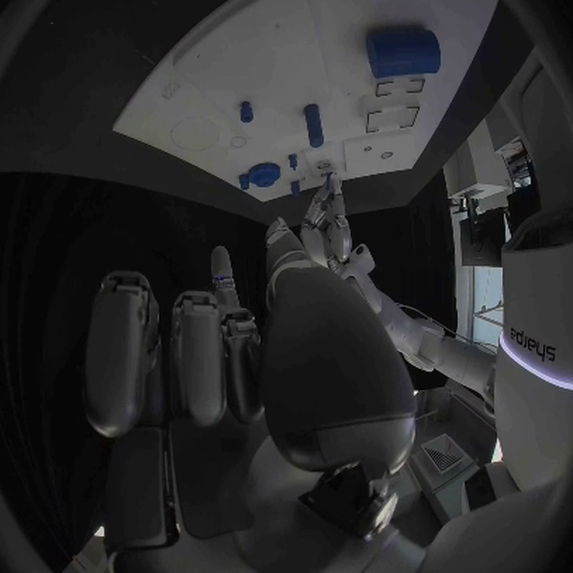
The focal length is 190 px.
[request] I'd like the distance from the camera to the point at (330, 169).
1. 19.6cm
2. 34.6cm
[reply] 2. 34.6cm
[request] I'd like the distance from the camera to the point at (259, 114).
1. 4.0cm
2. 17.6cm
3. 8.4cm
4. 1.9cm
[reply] 2. 17.6cm
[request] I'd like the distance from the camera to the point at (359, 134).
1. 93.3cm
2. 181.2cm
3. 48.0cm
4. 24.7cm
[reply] 4. 24.7cm
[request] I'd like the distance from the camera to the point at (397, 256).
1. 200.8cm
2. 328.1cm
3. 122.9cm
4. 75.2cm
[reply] 3. 122.9cm
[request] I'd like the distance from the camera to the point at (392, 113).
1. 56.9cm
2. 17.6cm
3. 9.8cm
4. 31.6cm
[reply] 2. 17.6cm
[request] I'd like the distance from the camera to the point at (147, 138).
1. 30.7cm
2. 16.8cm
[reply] 2. 16.8cm
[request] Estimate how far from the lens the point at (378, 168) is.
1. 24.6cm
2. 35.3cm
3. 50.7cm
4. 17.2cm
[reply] 2. 35.3cm
